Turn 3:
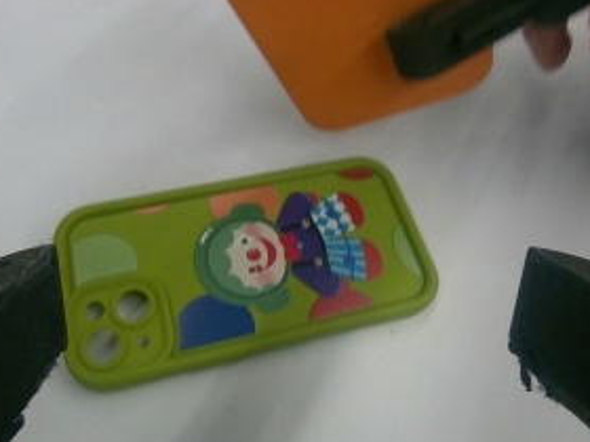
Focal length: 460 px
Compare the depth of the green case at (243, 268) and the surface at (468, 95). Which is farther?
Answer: The surface at (468, 95).
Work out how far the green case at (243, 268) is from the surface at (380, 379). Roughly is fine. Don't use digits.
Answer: Seventy millimetres.
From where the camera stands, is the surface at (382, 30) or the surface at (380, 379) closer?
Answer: The surface at (382, 30).
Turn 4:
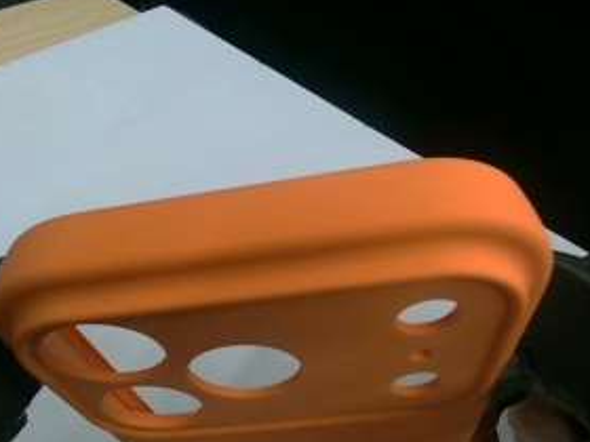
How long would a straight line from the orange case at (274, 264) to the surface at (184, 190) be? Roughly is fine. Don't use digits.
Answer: Two hundred seventy millimetres.
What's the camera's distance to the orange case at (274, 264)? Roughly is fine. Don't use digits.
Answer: Fifty-six millimetres.
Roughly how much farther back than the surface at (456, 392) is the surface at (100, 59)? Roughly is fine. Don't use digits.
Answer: Two hundred eighty-nine millimetres.
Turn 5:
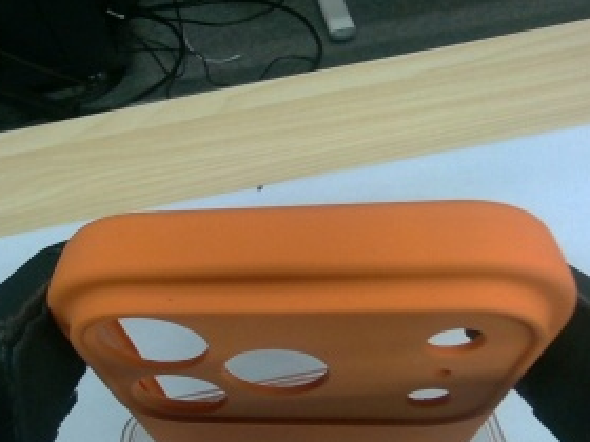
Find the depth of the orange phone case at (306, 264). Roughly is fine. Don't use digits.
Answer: Sixty millimetres.
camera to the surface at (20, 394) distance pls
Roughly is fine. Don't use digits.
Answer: Sixty-three millimetres.
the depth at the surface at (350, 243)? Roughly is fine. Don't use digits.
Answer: Sixty-one millimetres.
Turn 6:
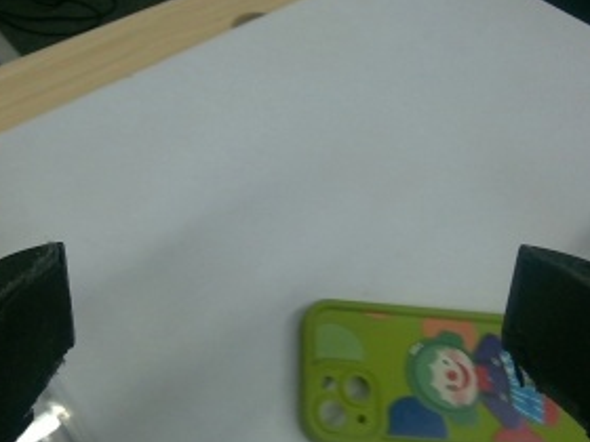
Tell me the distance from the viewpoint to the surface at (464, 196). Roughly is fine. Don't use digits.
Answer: Three hundred twenty-eight millimetres.
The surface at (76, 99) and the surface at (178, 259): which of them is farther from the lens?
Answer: The surface at (76, 99).
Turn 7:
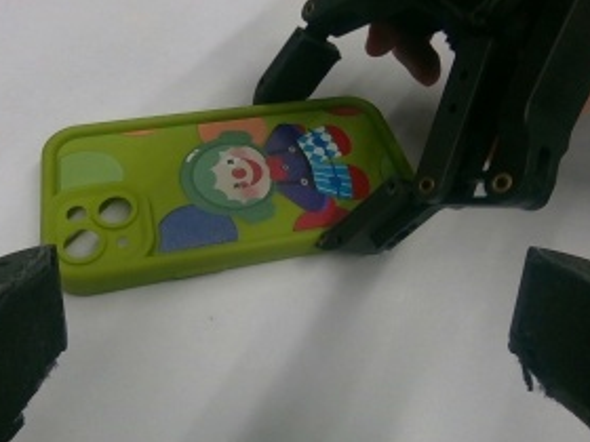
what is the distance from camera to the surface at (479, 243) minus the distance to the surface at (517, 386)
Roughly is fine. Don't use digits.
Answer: Thirty-three millimetres.
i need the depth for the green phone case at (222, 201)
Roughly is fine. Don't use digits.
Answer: One hundred seventy-nine millimetres.
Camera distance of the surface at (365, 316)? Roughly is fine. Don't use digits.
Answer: One hundred seventy-three millimetres.
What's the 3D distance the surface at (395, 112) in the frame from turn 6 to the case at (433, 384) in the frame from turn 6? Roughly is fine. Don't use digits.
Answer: Two hundred ten millimetres.
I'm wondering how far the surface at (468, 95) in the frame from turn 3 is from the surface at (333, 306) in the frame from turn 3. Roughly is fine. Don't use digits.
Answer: One hundred fifty-three millimetres.
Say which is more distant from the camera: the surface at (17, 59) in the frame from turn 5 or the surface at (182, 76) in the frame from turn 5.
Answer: The surface at (182, 76) in the frame from turn 5.
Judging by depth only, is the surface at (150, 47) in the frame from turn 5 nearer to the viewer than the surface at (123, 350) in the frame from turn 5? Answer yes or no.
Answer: No.
